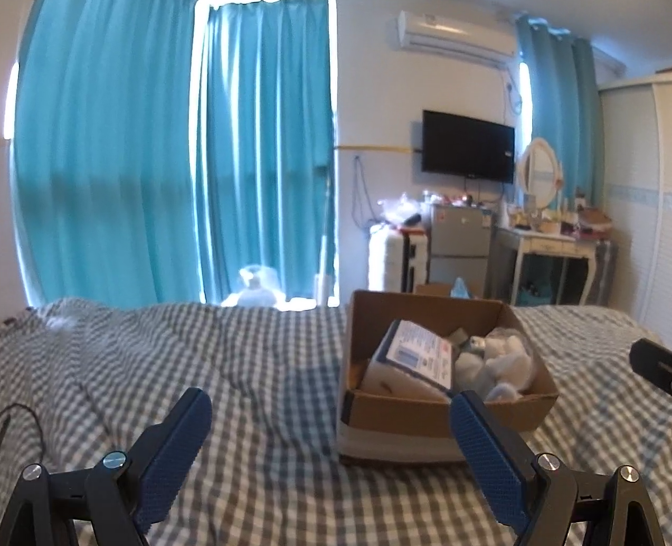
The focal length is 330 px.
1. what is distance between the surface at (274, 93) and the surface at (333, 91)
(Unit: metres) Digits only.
0.40
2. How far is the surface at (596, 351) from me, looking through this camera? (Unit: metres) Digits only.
0.41
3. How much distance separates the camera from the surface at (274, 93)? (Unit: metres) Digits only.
1.97
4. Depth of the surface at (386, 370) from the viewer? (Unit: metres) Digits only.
0.26
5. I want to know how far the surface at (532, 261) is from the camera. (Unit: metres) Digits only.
2.10
